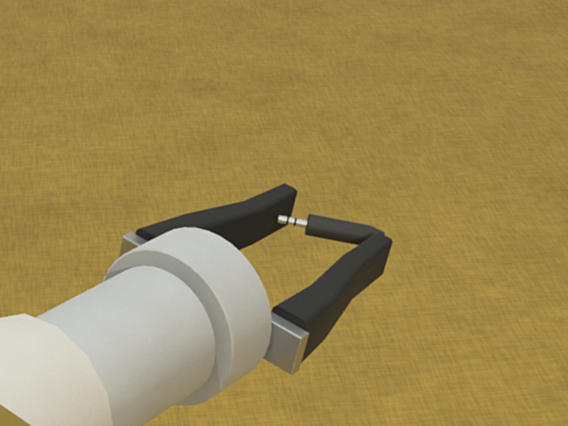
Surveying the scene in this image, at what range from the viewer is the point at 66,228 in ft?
3.54

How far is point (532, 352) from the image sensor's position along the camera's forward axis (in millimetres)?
952

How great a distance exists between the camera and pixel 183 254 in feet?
1.76

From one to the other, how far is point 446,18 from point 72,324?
1079mm

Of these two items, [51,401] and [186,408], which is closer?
[51,401]

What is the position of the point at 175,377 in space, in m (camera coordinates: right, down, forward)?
(-0.039, 0.059, 0.515)

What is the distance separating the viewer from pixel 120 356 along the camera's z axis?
19.41 inches

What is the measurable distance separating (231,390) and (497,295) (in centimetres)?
22.3

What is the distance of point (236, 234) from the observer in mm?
623

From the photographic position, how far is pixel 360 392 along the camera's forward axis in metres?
0.90

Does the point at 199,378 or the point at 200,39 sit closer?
the point at 199,378

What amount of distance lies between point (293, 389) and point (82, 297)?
16.02 inches

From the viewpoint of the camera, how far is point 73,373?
46.9cm

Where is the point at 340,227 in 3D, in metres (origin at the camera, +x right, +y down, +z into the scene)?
(0.025, 0.007, 0.643)

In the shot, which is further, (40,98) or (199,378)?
(40,98)

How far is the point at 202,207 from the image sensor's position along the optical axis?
1118mm

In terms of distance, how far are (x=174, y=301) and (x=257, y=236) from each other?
12.0 cm

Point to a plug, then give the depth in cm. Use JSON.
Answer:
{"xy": [332, 228], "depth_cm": 64.3}
